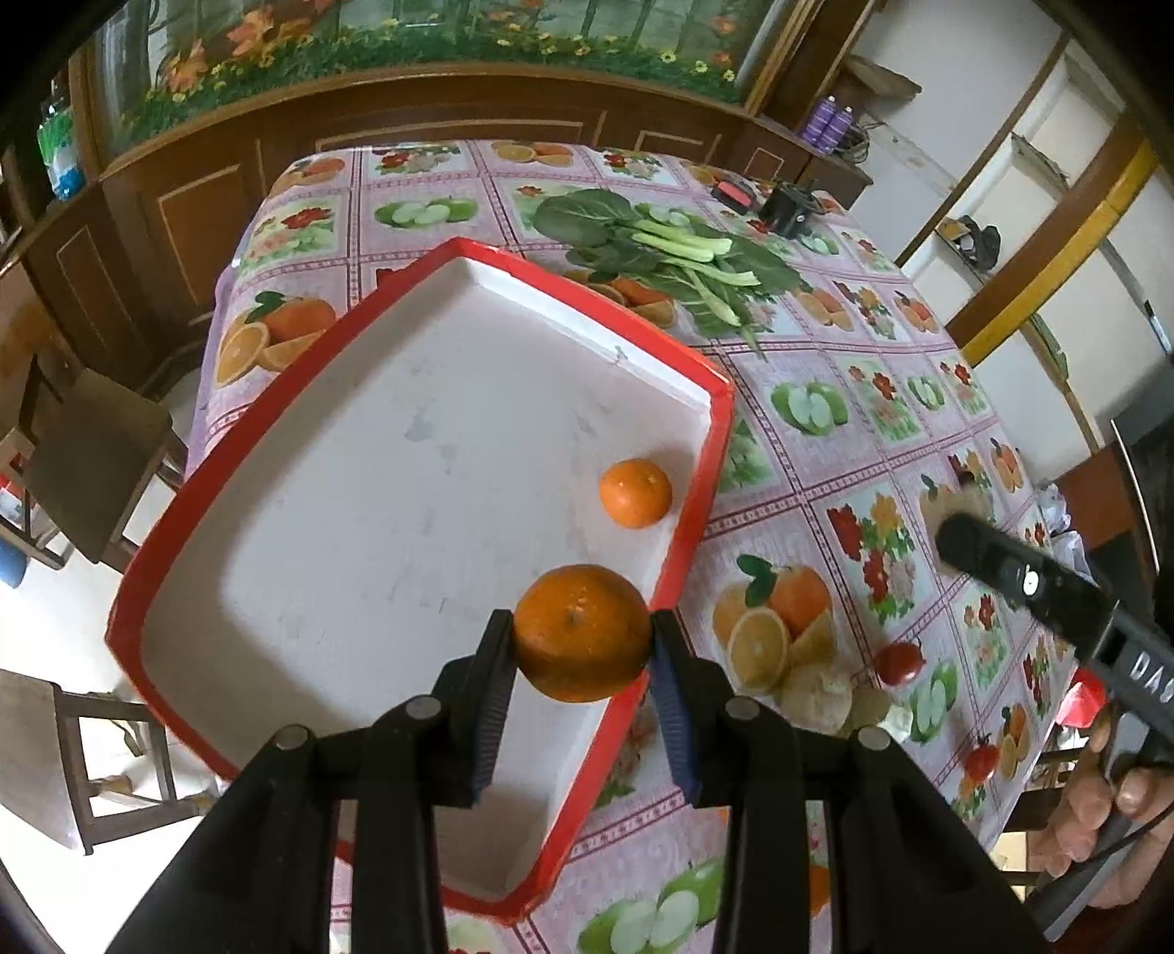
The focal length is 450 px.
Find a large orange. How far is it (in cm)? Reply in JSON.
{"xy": [582, 632], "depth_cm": 10.2}
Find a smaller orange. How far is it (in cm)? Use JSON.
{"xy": [635, 492], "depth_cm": 20.1}
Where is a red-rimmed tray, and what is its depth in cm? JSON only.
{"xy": [715, 448], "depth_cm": 22.7}
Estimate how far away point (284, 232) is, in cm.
24.6
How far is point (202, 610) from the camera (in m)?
0.139
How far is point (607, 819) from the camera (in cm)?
16.3
